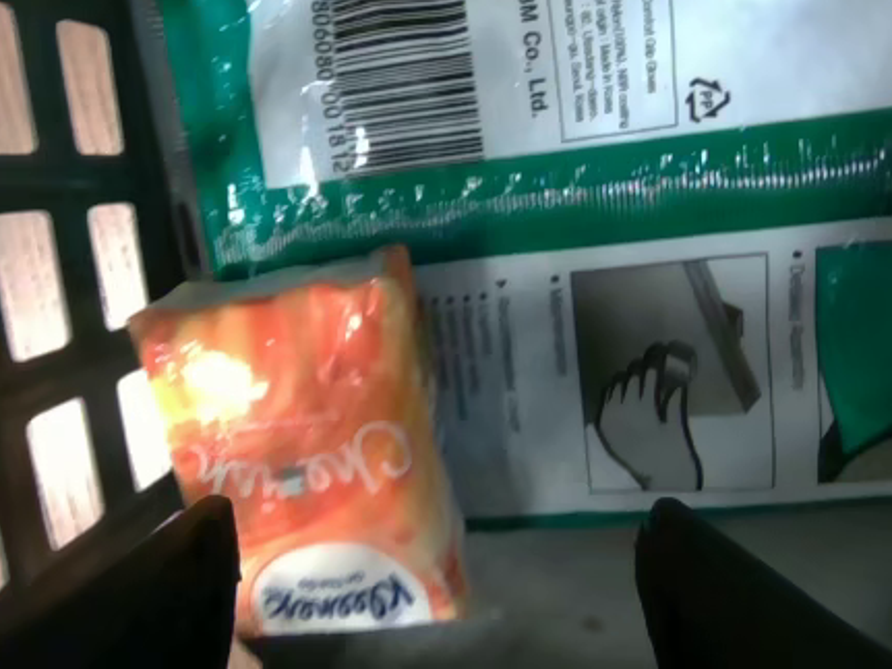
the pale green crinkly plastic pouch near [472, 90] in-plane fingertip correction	0.008 m to the right, 0.051 m up
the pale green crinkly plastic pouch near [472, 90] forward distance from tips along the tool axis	0.063 m
